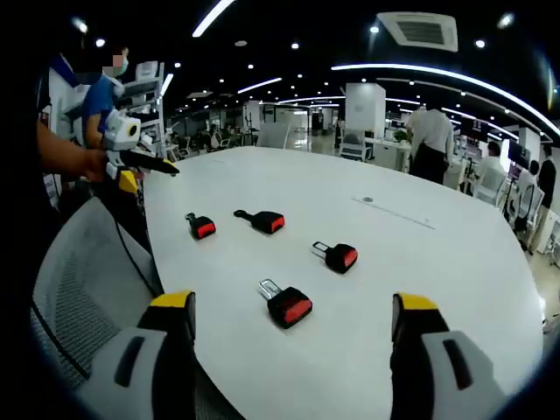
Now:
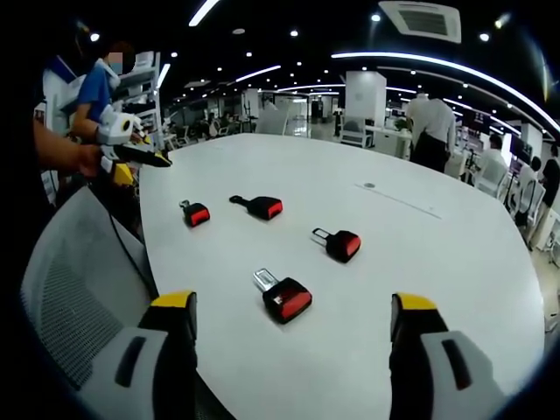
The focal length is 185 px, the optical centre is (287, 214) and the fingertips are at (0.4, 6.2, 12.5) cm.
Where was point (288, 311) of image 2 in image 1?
[290, 317]
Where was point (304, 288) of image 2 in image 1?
[305, 296]
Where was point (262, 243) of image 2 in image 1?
[265, 256]
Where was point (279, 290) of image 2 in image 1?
[282, 298]
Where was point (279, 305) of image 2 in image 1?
[282, 311]
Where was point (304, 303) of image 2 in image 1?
[305, 309]
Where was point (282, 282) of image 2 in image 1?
[285, 291]
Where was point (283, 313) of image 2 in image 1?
[286, 319]
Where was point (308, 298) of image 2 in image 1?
[309, 305]
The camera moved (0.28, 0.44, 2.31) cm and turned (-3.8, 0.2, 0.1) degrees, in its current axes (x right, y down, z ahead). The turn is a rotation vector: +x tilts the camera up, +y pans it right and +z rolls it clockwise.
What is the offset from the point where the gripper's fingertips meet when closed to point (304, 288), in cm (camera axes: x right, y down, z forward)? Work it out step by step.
Same point in image 1: (305, 296)
Lens distortion: small
Corrected for the turn = (305, 296) rotated by (3.8, -0.2, -0.1) degrees = (304, 282)
Shift in y = 282 − 288 = -6 px, too small to triangulate
Depth by eye ≈ 21.6 cm
Right of the camera ≈ 2.1 cm
Down from the camera ≈ 9.2 cm
Offset = (right, down, depth) − fingertips = (2.1, 9.2, 21.6) − (0.4, 6.2, 12.5) = (1.7, 3.0, 9.1) cm
If I closed now, would that point be between the fingertips? no
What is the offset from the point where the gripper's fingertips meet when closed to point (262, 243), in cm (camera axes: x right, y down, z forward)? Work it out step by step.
Same point in image 1: (265, 256)
Lens distortion: small
Corrected for the turn = (265, 256) rotated by (3.8, -0.2, -0.1) degrees = (265, 243)
Shift in x = 265 − 262 = 3 px, too small to triangulate
Depth by eye ≈ 33.2 cm
Right of the camera ≈ -4.4 cm
Down from the camera ≈ 5.4 cm
Offset = (right, down, depth) − fingertips = (-4.4, 5.4, 33.2) − (0.4, 6.2, 12.5) = (-4.8, -0.8, 20.7) cm
If I closed now, would that point be between the fingertips? no
